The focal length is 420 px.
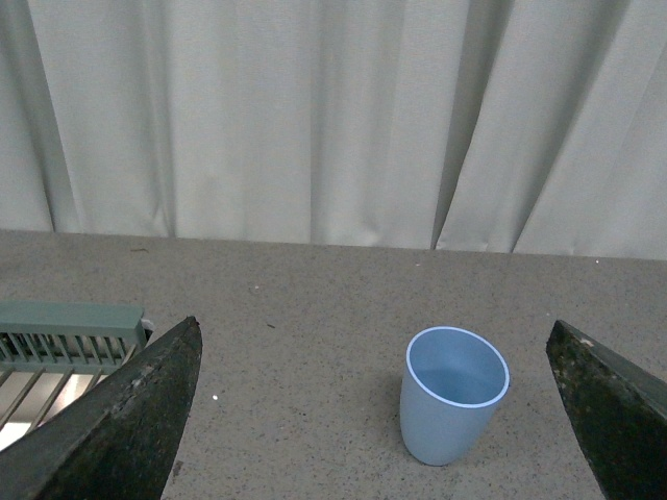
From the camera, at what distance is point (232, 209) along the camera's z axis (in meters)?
0.615

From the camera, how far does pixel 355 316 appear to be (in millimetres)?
513

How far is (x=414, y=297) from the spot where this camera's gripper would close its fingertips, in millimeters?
460

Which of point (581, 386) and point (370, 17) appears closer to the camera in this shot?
point (581, 386)

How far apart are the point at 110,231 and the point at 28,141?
159mm

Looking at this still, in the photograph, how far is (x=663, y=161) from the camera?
57.5cm

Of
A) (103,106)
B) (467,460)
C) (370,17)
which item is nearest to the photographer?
(467,460)

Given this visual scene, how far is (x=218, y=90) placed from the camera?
20.49 inches

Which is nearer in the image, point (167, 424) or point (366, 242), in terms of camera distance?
point (167, 424)

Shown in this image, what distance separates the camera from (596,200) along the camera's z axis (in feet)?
1.969

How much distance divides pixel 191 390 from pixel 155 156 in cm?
56.2

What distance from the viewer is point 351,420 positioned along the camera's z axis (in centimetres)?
39.1

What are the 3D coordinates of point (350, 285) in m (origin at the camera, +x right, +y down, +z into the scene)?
(0.023, 0.040, 0.562)

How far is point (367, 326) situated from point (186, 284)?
243 mm

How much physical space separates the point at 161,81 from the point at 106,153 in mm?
132

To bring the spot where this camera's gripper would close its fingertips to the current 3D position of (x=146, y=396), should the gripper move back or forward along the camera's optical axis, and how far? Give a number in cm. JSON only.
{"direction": "back", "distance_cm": 2.8}

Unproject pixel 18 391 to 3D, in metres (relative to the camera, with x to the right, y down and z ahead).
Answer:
(-0.337, 0.144, 0.441)

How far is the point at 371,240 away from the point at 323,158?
147 mm

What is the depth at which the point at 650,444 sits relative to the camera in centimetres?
7.0

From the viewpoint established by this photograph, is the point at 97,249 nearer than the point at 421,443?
No

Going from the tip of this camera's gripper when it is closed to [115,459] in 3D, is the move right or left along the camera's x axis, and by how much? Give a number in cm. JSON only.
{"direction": "left", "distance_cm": 4.5}

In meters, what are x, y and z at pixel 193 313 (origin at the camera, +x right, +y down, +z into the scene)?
(-0.169, 0.069, 0.501)

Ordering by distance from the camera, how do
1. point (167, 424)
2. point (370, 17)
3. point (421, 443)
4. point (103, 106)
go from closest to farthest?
1. point (167, 424)
2. point (421, 443)
3. point (370, 17)
4. point (103, 106)

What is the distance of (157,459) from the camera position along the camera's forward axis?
0.261 feet

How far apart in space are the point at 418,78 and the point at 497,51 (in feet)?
0.314

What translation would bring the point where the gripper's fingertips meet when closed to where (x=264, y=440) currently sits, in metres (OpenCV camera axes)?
(-0.072, 0.145, 0.267)

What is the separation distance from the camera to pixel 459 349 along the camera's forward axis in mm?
358
